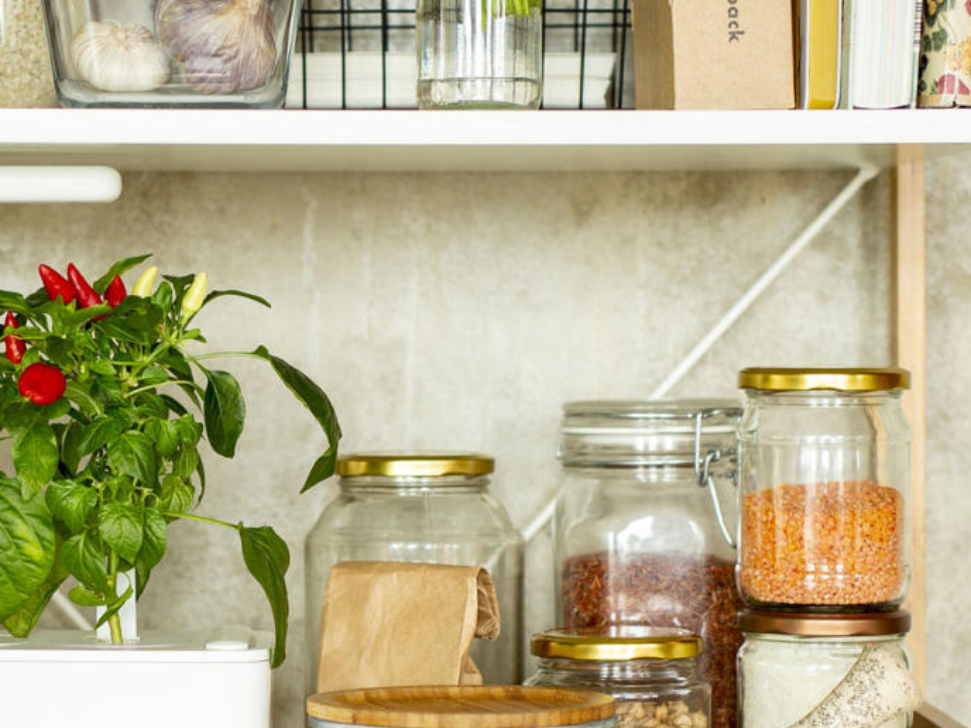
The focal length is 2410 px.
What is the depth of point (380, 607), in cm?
117.6
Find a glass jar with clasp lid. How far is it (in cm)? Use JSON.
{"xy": [654, 529], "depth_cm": 122.3}
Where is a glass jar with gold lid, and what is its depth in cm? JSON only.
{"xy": [418, 534], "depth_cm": 124.0}
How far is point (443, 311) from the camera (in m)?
1.327
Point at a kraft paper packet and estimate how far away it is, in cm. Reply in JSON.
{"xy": [398, 639], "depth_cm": 117.3}
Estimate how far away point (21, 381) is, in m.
1.071
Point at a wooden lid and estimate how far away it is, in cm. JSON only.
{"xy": [462, 706], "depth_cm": 111.5}
